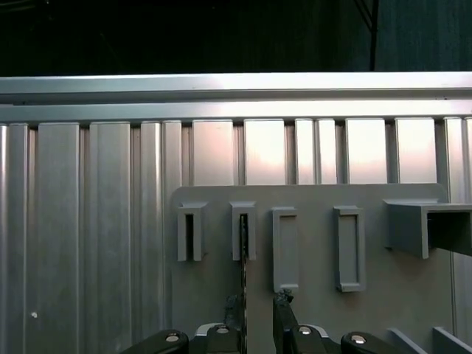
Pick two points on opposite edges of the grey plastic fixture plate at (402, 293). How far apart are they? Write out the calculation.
Actual size ≈ 21.2 cm
Edges: (170, 271), (450, 267)
Size in the image = √((450 - 170)² + (271 - 267)²) = 280 px
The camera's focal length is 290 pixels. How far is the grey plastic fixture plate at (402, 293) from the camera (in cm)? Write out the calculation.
Distance from the camera = focal length · actual size / size in the image = 290 · 21.2 / 280 = 22.0 cm
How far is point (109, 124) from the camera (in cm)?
22.4
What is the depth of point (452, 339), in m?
0.200
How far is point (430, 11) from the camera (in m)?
1.105
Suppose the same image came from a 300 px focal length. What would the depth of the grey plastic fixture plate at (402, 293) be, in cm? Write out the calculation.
Distance from the camera = focal length · actual size / size in the image = 300 · 21.2 / 280 = 22.7 cm
